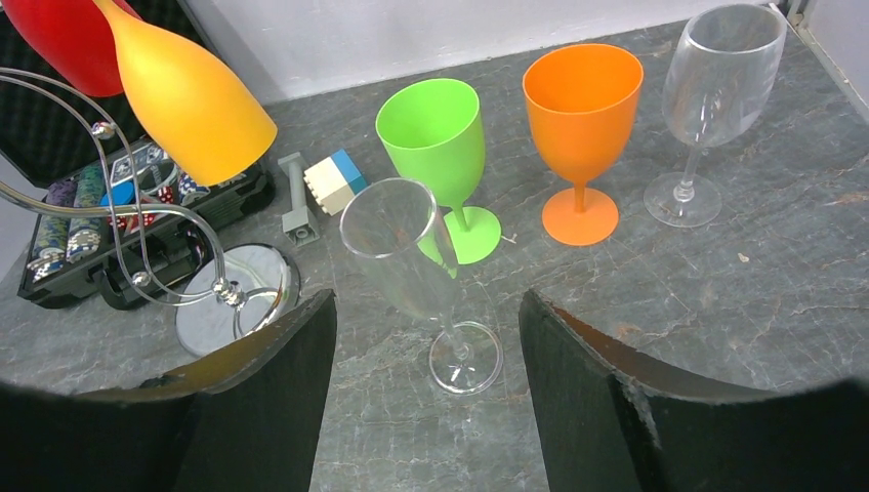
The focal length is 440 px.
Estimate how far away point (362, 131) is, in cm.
62.4
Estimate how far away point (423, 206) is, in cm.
24.4
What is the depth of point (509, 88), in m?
0.595
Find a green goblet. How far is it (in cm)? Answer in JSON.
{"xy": [429, 120], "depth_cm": 38.5}
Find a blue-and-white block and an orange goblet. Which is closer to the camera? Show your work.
Blue-and-white block: at (333, 176), depth ~ 53.8 cm
Orange goblet: at (583, 79), depth ~ 35.6 cm
Depths: 35.6 < 53.8
Closer to the camera: orange goblet
